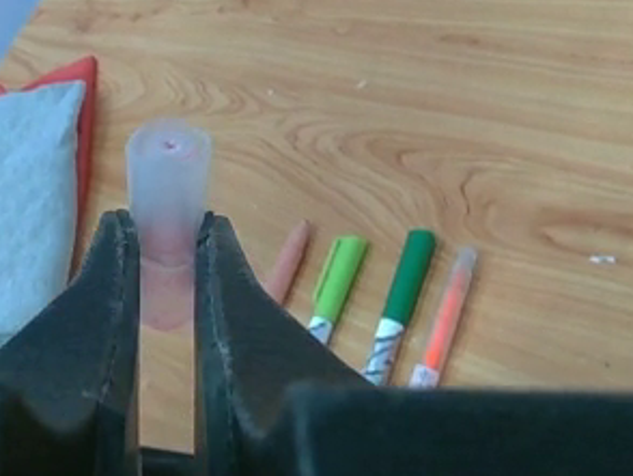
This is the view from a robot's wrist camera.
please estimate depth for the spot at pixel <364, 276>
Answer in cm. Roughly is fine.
Roughly 40 cm from the viewpoint.
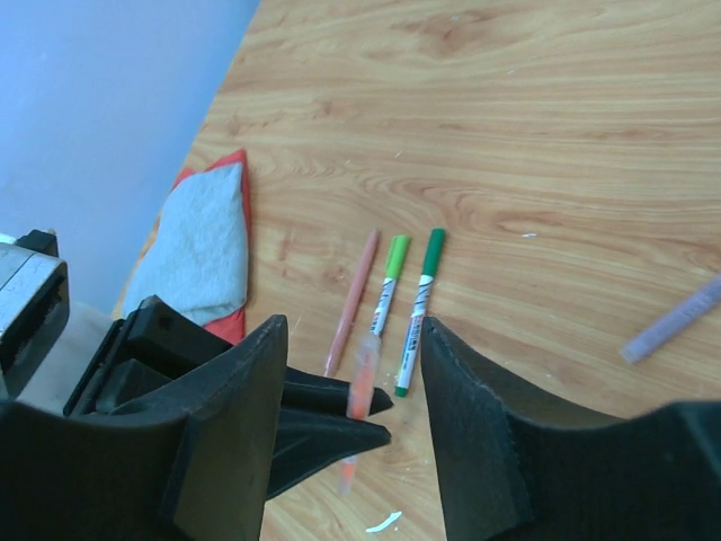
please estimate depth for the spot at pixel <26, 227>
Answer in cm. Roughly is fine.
Roughly 62 cm from the viewpoint.
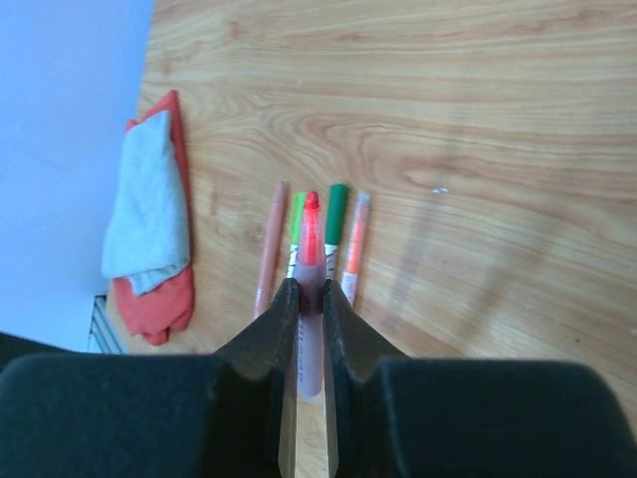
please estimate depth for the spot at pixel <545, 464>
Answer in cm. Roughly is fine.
Roughly 3 cm from the viewpoint.
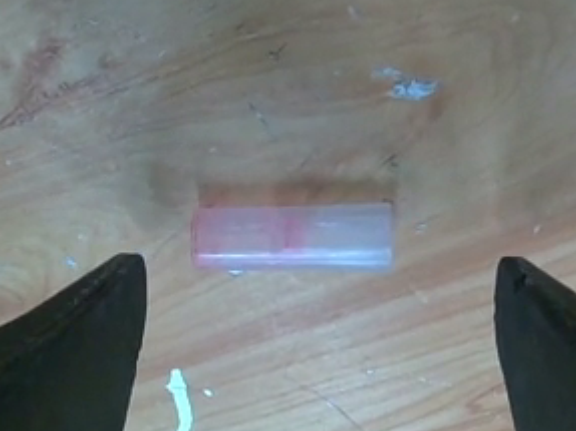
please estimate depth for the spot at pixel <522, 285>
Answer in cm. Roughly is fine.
Roughly 13 cm from the viewpoint.
